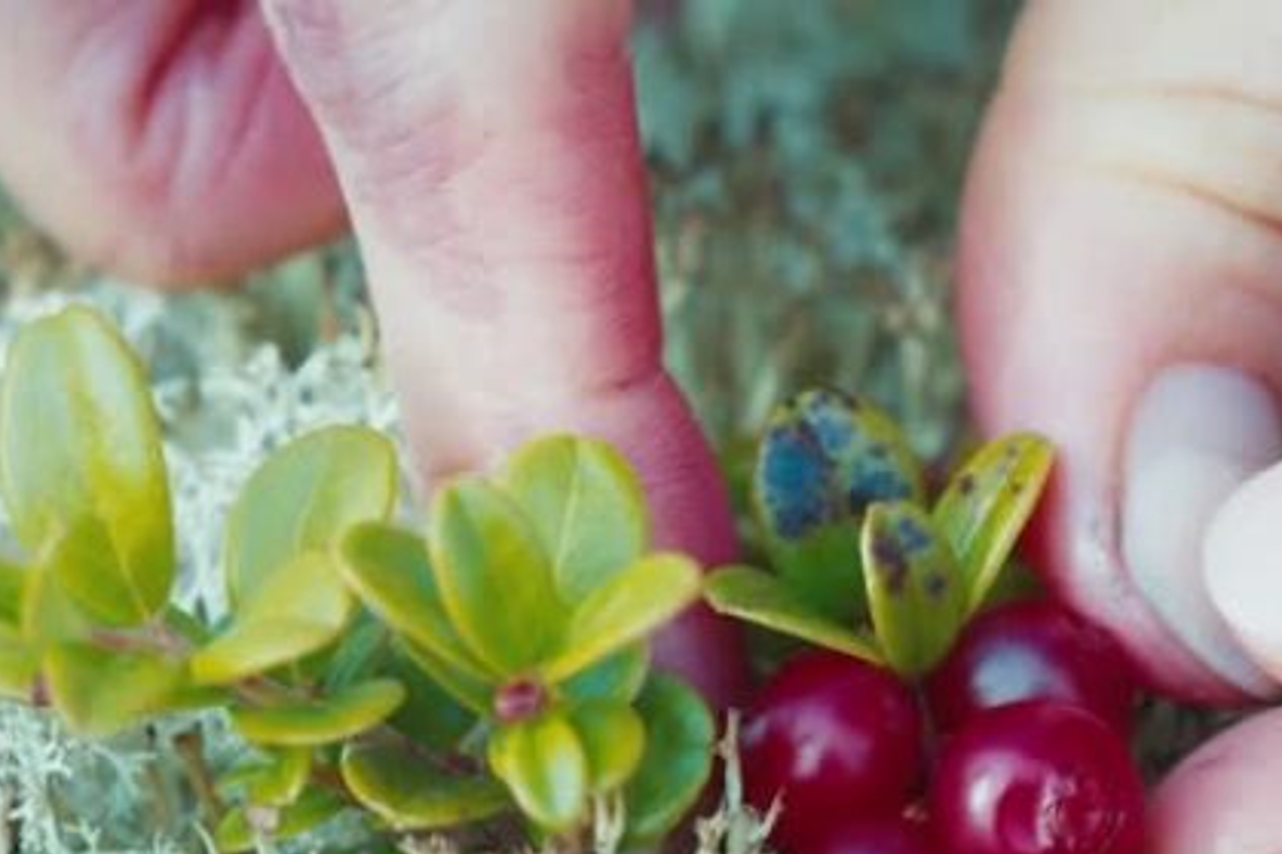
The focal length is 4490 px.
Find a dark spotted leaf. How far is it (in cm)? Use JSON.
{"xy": [827, 494], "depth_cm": 23.3}
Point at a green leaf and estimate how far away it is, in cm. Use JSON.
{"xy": [87, 451], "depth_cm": 21.3}
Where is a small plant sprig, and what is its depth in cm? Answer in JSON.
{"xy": [331, 613], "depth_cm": 20.5}
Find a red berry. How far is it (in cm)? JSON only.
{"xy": [1032, 665], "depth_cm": 22.5}
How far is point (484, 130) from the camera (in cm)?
22.9
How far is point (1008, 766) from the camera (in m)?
0.214
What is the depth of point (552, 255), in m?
0.231
